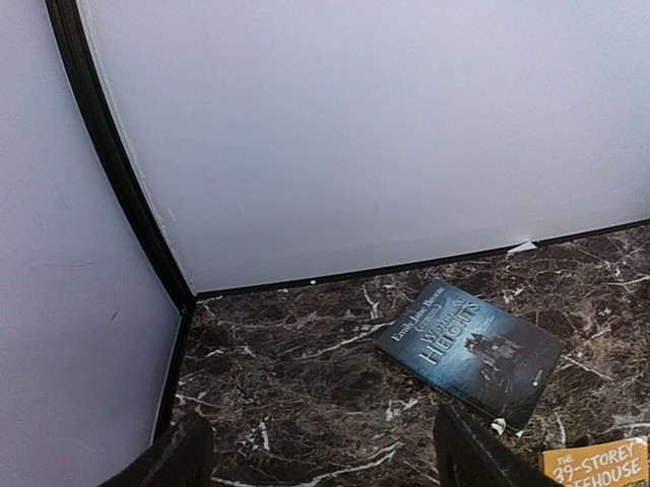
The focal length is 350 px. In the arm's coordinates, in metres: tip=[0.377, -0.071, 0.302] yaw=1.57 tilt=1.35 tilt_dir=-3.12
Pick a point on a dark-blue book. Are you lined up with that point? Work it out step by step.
Dark-blue book: pixel (469, 348)
Where the gripper would land if lowered straight down: below the picture
Error right in the picture ~ 0.155 m
Error up in the picture ~ 0.197 m
Picture right, in the arm's axes = (cos(yaw), sin(yaw)) = (cos(1.57), sin(1.57)) = (0.001, 1.000)
Picture up, in the arm's axes = (-sin(yaw), cos(yaw)) = (-1.000, 0.001)
Move = error right * picture right + error up * picture up = 0.155 * (0.001, 1.000) + 0.197 * (-1.000, 0.001) = (-0.197, 0.155) m
New position = tip + move = (0.377, -0.071) + (-0.197, 0.155) = (0.180, 0.084) m
Distance to move = sqrt((-0.197)**2 + 0.155**2) = 0.251 m
Lined up (within 0.02 m)? 0.251 >= 0.02, so no
